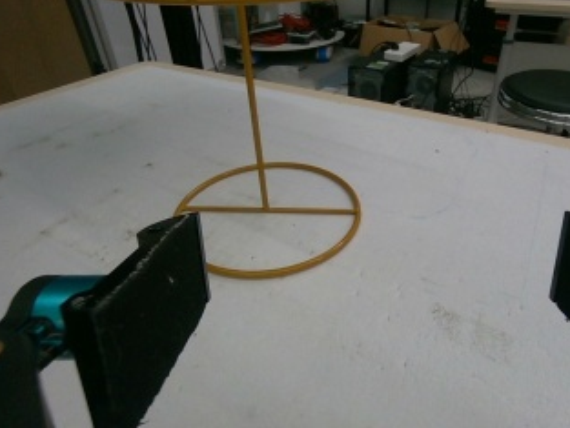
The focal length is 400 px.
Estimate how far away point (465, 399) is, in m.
0.207
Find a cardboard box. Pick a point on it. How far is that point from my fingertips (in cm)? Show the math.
Where the fingertips would meet: at (367, 232), depth ~ 11.2 cm
Cardboard box: at (437, 33), depth ~ 242.6 cm
Forward = object depth - fingertip depth = 242.6 - 11.2 = 231.4 cm
Right of the fingertips ~ 61.6 cm
Down from the fingertips ~ -108.5 cm
Straight-line distance = sqrt(forward**2 + right**2 + down**2) = sqrt(231.4**2 + 61.6**2 + (-108.5)**2) = 262.9 cm
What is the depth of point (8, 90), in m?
1.687
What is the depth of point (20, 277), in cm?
28.1
